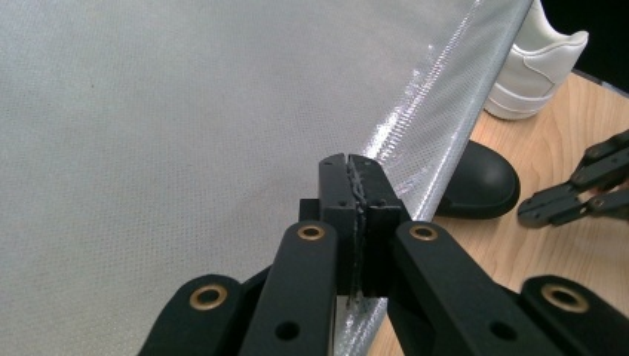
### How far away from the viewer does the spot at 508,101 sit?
Depth: 37.3 cm.

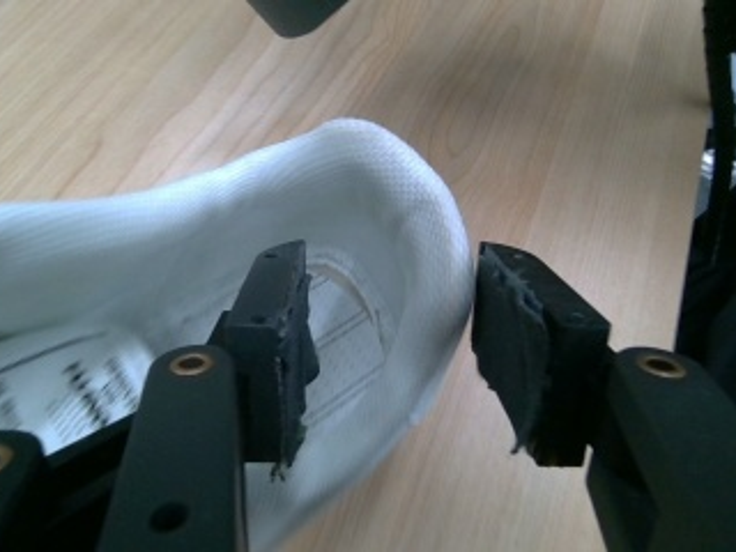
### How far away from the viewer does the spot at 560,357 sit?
Depth: 7.8 cm.

